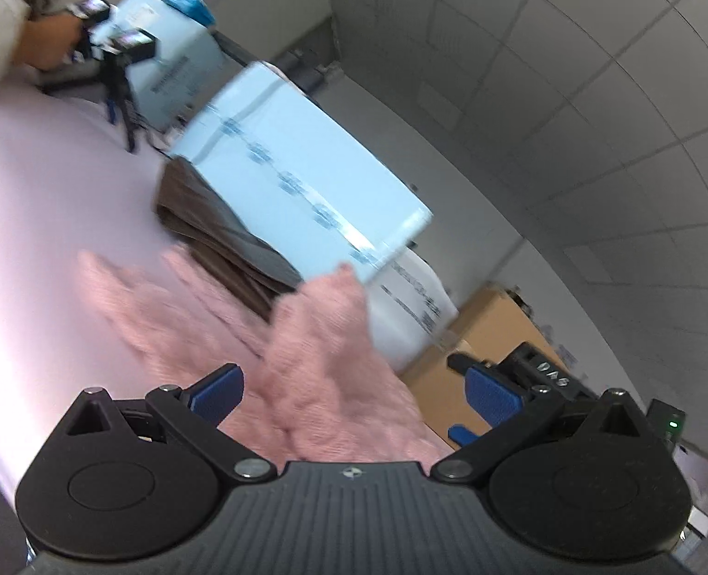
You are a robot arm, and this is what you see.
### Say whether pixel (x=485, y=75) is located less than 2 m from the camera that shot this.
no

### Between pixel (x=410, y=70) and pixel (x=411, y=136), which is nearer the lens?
pixel (x=410, y=70)

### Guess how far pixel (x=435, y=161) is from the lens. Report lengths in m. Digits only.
4.40

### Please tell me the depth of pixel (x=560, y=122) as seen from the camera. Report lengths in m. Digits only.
2.15

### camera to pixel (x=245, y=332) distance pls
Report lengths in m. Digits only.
0.30

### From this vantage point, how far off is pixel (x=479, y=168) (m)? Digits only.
3.92

